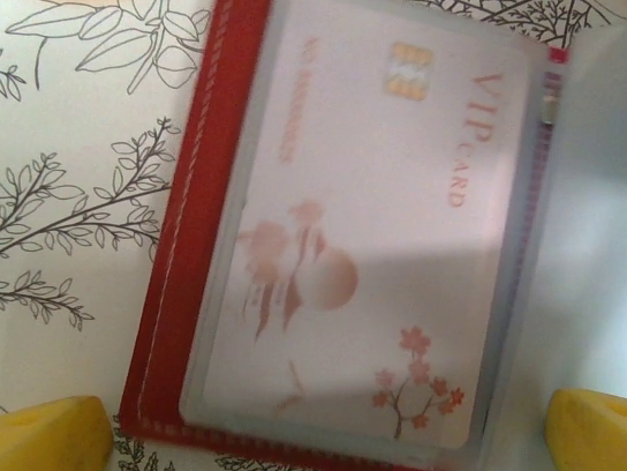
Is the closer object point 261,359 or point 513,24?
point 261,359

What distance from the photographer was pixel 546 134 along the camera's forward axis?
0.102m

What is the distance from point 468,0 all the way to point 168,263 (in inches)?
3.71

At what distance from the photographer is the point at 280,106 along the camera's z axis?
0.095m

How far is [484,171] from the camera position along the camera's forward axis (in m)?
0.097

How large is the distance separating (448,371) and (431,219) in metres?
0.031

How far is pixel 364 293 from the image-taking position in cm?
9.1

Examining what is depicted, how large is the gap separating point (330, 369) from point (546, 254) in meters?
0.052

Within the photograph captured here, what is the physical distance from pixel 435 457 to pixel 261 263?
54mm

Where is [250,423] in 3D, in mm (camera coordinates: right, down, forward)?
(-13, 38, 89)

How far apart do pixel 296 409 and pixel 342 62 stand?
0.073 meters

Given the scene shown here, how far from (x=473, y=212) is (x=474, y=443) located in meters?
0.049

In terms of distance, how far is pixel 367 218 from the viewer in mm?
92

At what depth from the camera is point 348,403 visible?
89mm

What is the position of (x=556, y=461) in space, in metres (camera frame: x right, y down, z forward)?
(0.050, 0.046, 0.089)

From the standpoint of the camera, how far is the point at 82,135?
0.328 ft

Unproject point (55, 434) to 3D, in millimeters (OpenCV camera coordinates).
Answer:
(-45, 35, 77)

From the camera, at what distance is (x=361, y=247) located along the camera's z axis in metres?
0.092

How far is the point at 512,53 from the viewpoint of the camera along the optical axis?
4.03 inches
